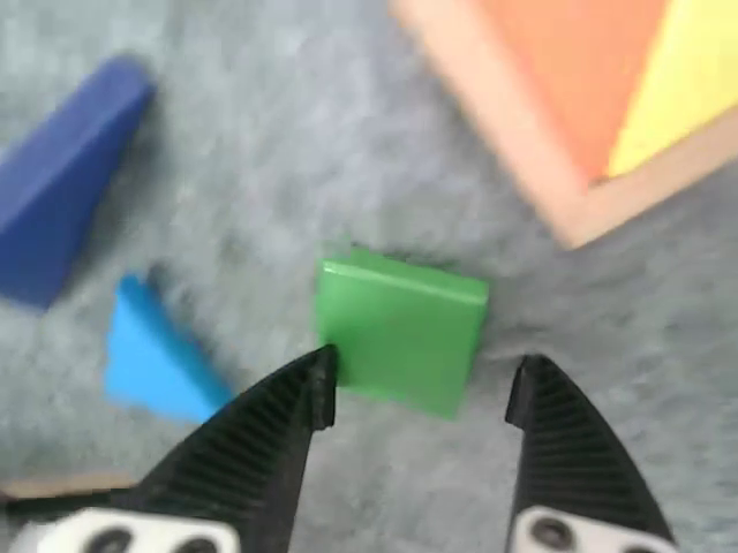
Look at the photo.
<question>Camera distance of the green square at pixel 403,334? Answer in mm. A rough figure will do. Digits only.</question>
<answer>112</answer>
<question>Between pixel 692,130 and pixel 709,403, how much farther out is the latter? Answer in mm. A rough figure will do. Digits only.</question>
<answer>40</answer>
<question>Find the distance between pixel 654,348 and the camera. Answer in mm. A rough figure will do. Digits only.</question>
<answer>120</answer>
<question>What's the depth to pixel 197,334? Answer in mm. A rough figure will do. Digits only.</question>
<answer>128</answer>
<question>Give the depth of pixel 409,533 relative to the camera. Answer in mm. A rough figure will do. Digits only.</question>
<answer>161</answer>
